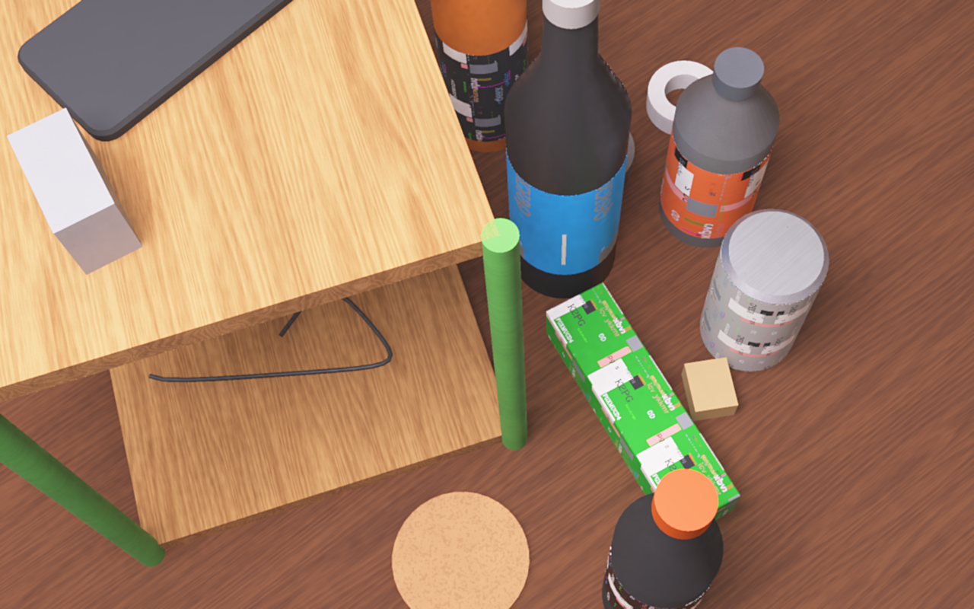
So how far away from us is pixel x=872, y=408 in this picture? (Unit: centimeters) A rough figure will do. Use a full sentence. From the viewpoint of this photo, pixel x=872, y=408 is 83 centimeters away.
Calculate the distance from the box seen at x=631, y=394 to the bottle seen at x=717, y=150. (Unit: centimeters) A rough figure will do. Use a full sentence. The real-world distance between the box seen at x=631, y=394 and the bottle seen at x=717, y=150 is approximately 17 centimeters.
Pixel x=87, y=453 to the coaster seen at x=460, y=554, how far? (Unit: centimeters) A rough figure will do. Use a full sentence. Measured in 3D, the distance from pixel x=87, y=453 to the coaster seen at x=460, y=554 is 27 centimeters.
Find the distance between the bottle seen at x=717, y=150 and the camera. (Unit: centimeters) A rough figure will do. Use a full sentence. Looking through the camera, the bottle seen at x=717, y=150 is about 77 centimeters away.
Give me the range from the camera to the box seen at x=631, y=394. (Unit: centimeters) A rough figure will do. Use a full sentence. From where the picture was taken, the box seen at x=631, y=394 is about 80 centimeters away.
